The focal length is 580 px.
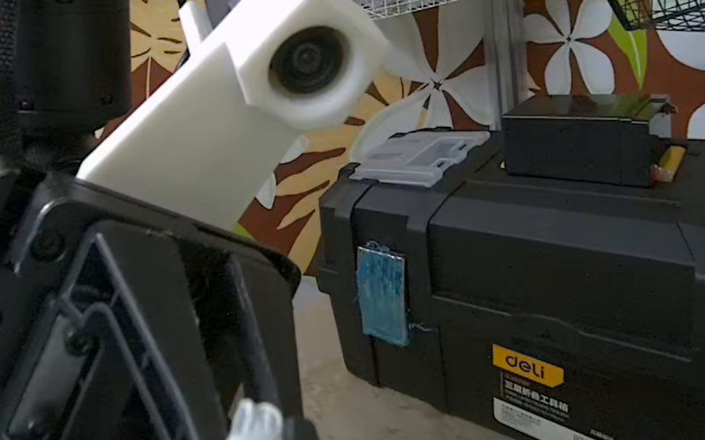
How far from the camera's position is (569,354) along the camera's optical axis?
0.435m

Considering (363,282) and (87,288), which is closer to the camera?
(87,288)

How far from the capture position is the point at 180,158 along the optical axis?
15.9 centimetres

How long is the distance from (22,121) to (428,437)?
41.7 cm

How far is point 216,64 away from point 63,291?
0.205ft

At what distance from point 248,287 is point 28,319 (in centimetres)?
5.4

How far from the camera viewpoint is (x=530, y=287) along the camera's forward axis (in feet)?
1.424

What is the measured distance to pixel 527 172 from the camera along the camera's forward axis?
1.547ft

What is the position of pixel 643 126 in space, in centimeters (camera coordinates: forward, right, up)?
(41.5, 19.2, 6.2)

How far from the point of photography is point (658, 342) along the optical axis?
39.8 centimetres

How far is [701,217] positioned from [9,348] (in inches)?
15.21

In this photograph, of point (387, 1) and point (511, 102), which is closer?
point (387, 1)

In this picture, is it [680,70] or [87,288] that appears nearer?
[87,288]

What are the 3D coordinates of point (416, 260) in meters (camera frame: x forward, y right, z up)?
(0.471, 0.046, -0.026)

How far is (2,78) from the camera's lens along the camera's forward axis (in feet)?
0.591

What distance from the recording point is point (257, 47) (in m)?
0.129

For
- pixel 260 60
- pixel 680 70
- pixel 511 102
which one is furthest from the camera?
pixel 511 102

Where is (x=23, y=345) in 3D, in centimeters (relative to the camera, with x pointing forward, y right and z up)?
(13.8, -8.0, -2.8)

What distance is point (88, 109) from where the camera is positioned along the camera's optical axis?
197 mm

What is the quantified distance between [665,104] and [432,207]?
0.181m

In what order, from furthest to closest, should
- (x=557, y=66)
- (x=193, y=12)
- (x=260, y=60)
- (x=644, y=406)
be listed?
(x=557, y=66), (x=644, y=406), (x=193, y=12), (x=260, y=60)

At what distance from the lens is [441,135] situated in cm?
59.2

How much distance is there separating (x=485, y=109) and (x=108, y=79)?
2.221 feet
